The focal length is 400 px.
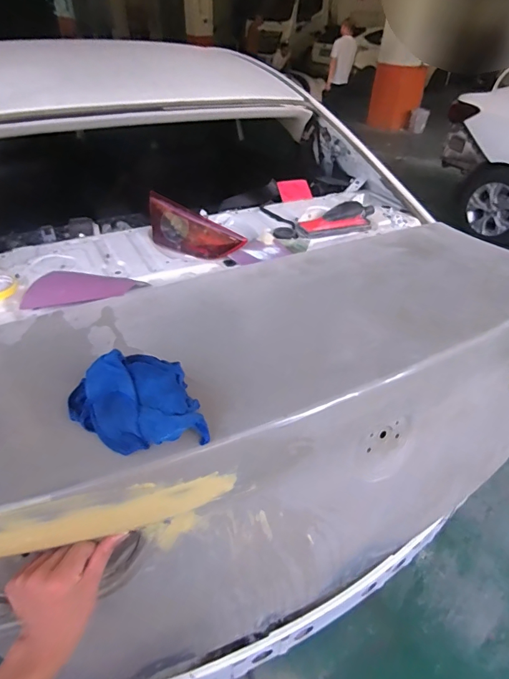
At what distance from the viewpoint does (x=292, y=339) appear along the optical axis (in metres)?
0.58

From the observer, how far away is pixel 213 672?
0.81 m

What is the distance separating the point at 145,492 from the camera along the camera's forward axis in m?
0.43

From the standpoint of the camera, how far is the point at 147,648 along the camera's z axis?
1.716 feet

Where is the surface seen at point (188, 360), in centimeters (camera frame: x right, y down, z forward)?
(-9.1, 2.9, 54.8)

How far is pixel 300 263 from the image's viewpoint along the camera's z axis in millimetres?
815

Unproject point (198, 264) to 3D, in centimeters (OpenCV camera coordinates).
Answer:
(-12.9, -17.4, 92.7)

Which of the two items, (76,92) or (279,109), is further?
(76,92)

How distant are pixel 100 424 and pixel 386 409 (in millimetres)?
378

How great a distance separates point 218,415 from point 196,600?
26.7 centimetres

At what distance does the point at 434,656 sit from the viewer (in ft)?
3.87

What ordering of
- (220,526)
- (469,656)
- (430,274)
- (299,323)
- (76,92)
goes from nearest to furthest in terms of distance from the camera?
(220,526) < (299,323) < (430,274) < (469,656) < (76,92)

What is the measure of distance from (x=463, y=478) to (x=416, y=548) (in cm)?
43.0

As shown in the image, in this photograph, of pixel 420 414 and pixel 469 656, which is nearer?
pixel 420 414

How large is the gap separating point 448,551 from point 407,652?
1.362 feet

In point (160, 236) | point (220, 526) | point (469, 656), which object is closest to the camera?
point (220, 526)

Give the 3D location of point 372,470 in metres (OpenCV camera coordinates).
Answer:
(0.176, 0.196, 0.601)

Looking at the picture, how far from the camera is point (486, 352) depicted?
62.9 centimetres

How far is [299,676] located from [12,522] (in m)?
1.22

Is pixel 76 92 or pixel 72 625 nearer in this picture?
pixel 72 625

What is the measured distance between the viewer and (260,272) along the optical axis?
2.548 ft

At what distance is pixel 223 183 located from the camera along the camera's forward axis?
2225mm

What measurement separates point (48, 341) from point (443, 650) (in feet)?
4.52
